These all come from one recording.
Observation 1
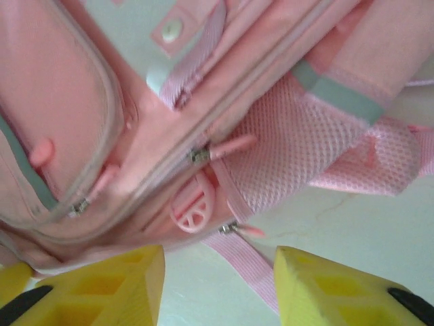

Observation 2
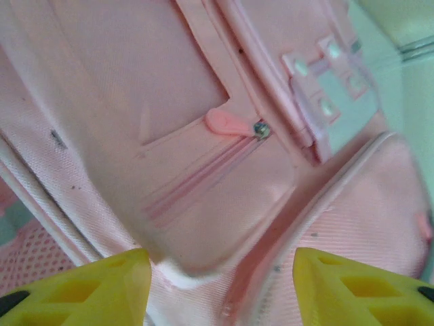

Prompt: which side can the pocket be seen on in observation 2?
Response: right

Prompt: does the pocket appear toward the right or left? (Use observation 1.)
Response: left

